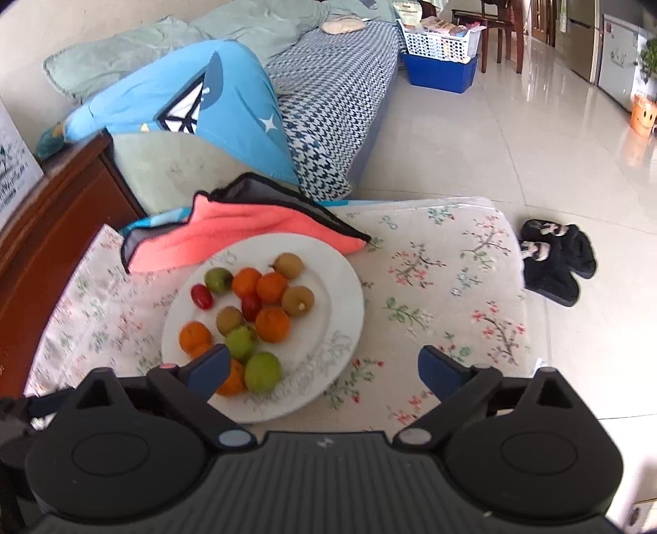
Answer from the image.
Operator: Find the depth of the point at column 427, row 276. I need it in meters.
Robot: Approx. 0.285 m.
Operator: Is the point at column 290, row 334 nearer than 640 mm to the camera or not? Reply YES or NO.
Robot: YES.
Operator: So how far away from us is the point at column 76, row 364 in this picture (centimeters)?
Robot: Approx. 29.7 cm.
